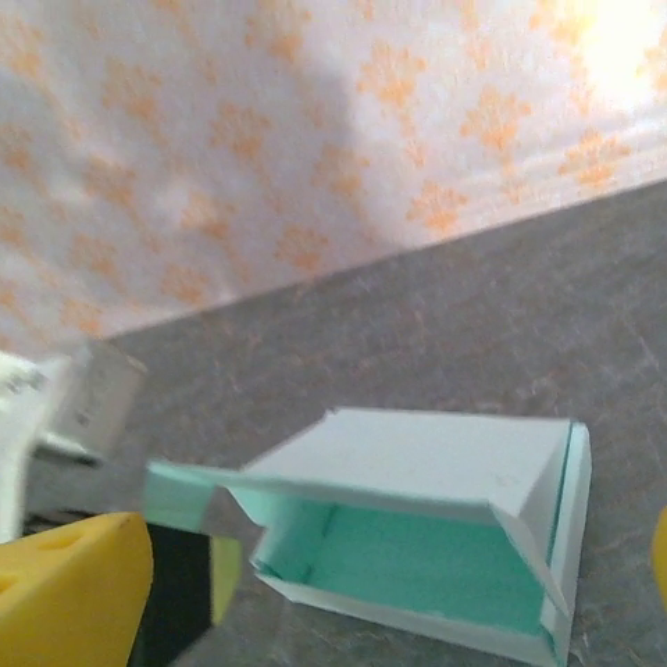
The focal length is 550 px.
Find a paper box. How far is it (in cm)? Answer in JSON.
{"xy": [424, 480], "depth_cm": 23.6}
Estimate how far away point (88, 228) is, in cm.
54.8
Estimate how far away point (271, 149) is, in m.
0.484
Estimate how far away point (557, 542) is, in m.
0.233
